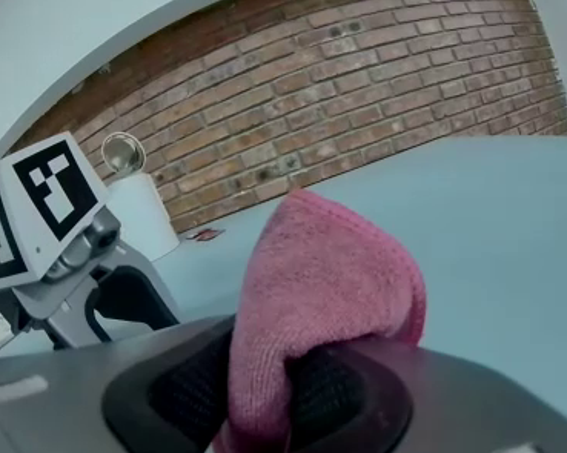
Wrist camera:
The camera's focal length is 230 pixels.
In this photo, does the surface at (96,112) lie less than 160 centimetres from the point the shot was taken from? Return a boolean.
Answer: true
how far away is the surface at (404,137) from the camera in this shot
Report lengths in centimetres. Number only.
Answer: 67.3
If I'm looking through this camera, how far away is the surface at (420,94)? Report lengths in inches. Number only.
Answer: 24.8
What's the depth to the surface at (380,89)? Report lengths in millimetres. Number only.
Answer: 630
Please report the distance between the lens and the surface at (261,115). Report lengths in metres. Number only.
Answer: 0.653
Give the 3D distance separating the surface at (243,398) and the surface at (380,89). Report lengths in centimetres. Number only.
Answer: 80.1
